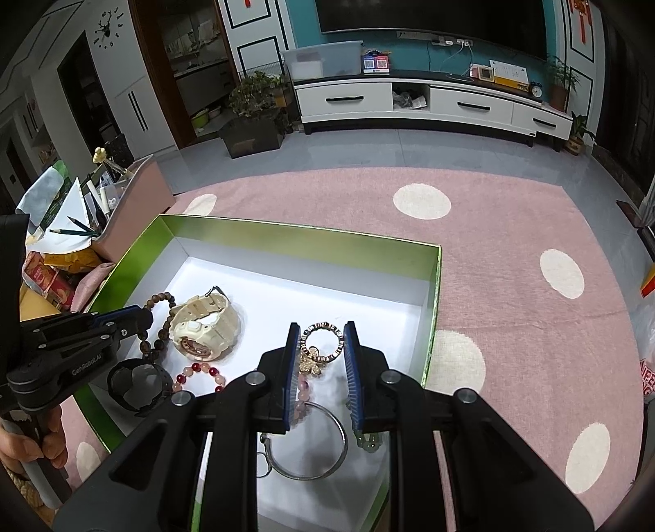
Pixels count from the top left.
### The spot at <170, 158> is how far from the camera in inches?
77.8 inches.

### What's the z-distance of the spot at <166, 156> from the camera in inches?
82.2 inches.

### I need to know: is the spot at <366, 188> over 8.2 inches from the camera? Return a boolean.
True

